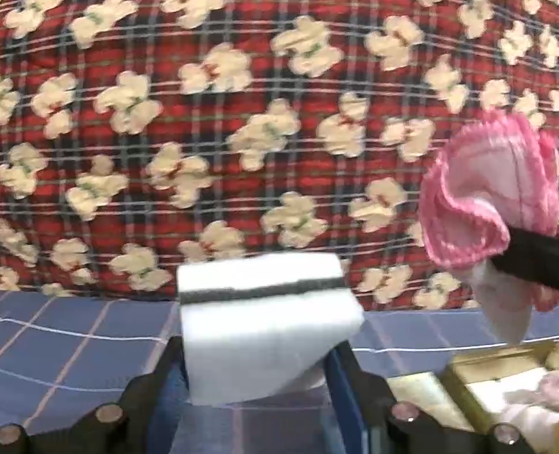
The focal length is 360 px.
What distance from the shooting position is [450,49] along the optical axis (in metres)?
0.388

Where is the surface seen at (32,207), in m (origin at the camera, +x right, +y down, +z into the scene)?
(-0.308, -0.031, 0.365)

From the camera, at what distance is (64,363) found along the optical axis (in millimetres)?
290

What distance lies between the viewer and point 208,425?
249 mm

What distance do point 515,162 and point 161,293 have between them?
421 mm

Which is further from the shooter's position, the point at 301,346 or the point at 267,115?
the point at 267,115

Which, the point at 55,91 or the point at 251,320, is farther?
the point at 55,91

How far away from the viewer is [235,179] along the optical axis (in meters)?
0.397

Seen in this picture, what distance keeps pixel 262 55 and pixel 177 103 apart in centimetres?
10.7

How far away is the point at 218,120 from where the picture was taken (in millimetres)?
371

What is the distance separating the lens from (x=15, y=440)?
5.3cm

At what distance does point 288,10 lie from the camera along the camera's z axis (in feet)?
1.138

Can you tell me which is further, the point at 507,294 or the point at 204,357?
the point at 507,294

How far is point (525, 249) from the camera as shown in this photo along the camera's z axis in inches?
4.22

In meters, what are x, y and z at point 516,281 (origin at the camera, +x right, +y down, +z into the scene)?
(0.100, 0.020, 0.122)

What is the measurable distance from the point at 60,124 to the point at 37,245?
169mm

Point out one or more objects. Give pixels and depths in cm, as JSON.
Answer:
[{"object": "gold box", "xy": [516, 375], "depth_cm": 31.5}, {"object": "blue checked tablecloth", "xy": [8, 369], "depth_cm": 25.5}, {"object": "red plaid bear-print sheet", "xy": [210, 63], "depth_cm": 35.3}]

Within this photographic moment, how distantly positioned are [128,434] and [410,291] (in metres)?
0.494
